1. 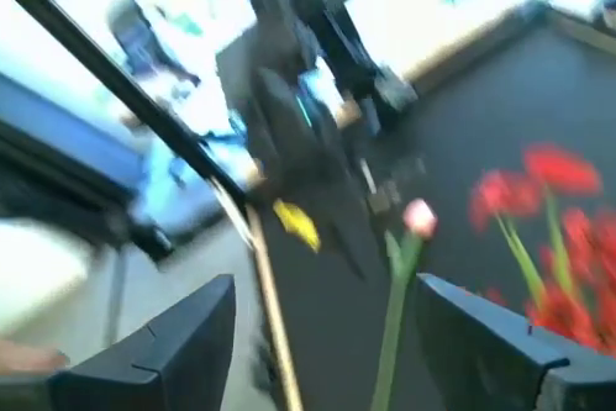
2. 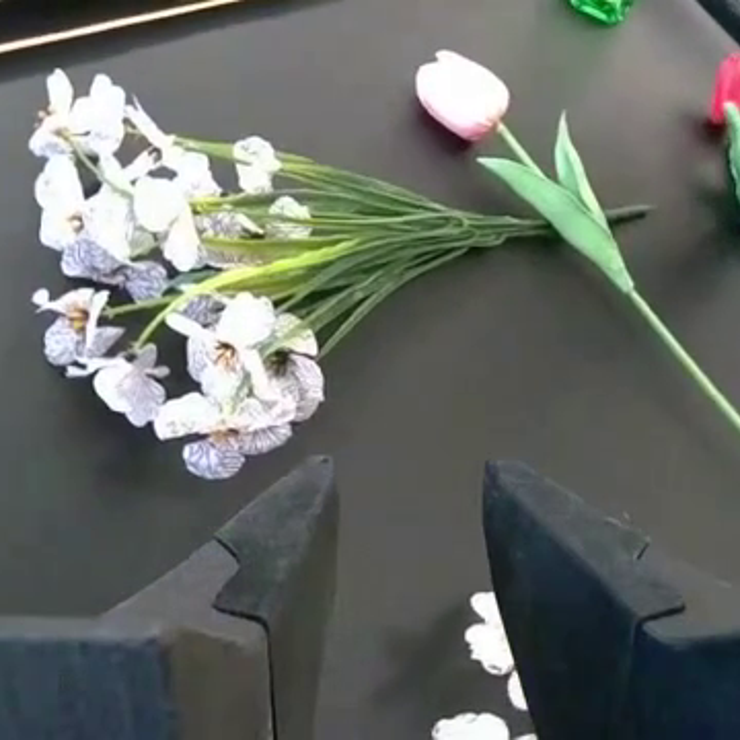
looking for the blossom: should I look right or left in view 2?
left
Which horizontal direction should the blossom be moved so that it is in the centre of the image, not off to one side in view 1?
left
